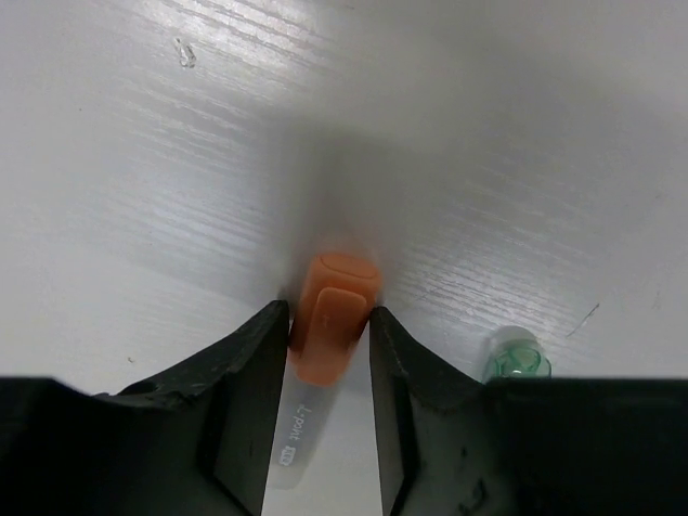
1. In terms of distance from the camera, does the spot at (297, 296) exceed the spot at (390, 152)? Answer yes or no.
Yes
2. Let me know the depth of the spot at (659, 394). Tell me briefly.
Depth: 1.3 inches.
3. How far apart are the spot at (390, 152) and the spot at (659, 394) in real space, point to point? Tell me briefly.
Estimated: 4.0 inches.
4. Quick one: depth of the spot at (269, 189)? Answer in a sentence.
I'd estimate 5.1 inches.
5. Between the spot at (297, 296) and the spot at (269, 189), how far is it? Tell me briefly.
Just about 1.6 inches.
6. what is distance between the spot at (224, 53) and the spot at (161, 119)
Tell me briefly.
Roughly 1.0 inches in a straight line.
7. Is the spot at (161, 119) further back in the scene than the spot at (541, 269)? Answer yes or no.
No
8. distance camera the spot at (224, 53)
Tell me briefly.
Roughly 4.4 inches.
